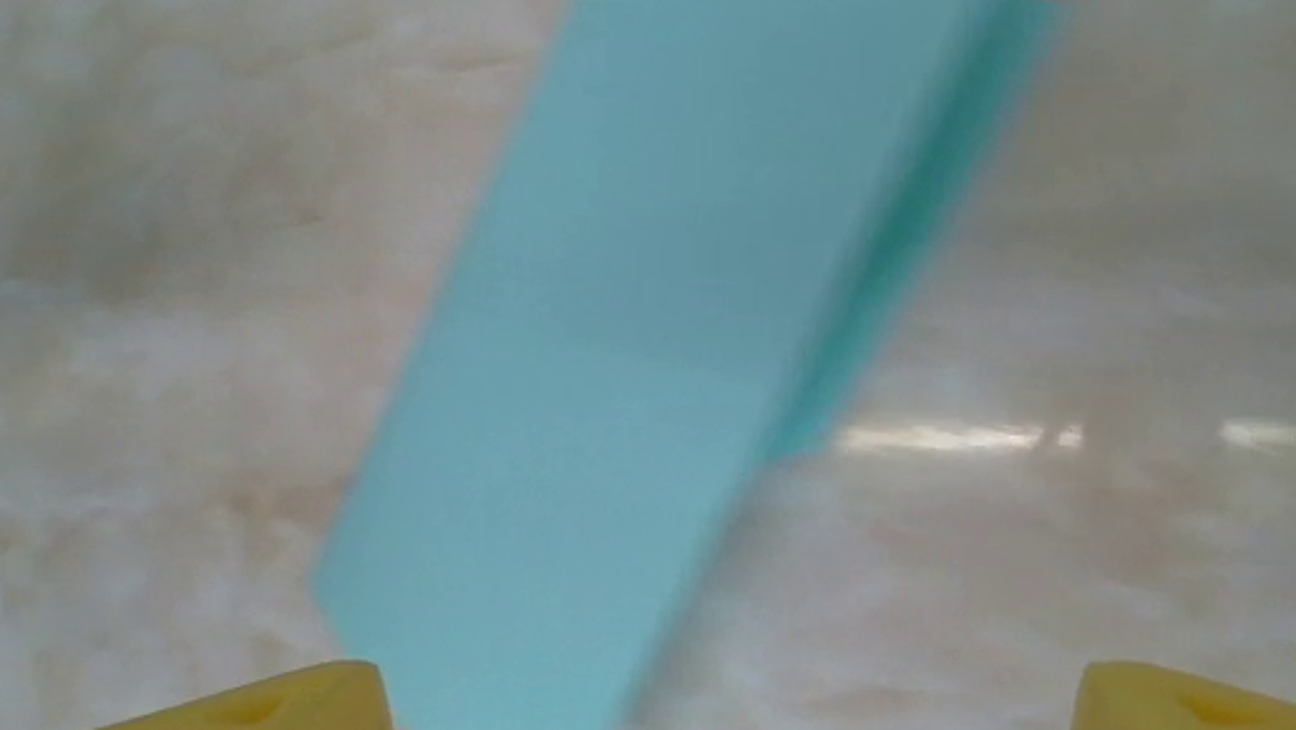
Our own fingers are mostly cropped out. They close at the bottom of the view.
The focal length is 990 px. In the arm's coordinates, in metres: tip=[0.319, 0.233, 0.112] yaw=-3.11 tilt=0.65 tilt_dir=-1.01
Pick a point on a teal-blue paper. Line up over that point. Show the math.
Teal-blue paper: at (731, 172)
Going straight down, the gripper lands at: (922, 568)
Offset right in the picture ≈ -0.038 m
Offset up in the picture ≈ 0.079 m
Picture right, in the arm's axes = (cos(yaw), sin(yaw)) = (cos(-3.11), sin(-3.11)) = (-1.000, -0.032)
Picture up, in the arm's axes = (-sin(yaw), cos(yaw)) = (0.032, -1.000)
Move = offset right × picture right + offset up × picture up = -0.038 × (-1.000, -0.032) + 0.079 × (0.032, -1.000) = (0.041, -0.078) m
Goal = tip + move = (0.319, 0.233) + (0.041, -0.078) = (0.360, 0.155) m
Length of the move = √(0.041² + (-0.078)²) = 0.088 m
Lined up before the move (within 0.02 m)? 0.088 ≥ 0.02, so no
